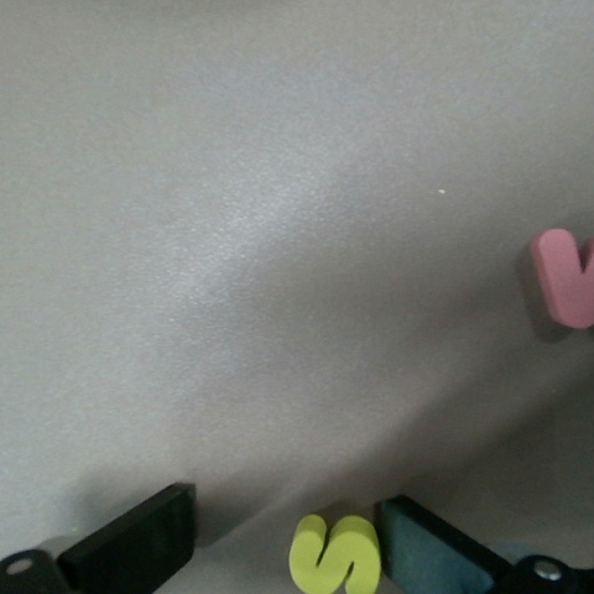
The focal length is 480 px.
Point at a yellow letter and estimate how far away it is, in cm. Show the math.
Pixel: (319, 569)
Edge pixels: (290, 554), (379, 554)
Apparent span = 379 - 290 = 89 px
True span ≈ 2.4 cm
Depth = focal length * true span / apparent span = 480 * 2.4 / 89 = 12.9 cm
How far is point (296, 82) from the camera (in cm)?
12.8
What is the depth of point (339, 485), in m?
0.14
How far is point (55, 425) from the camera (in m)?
0.14
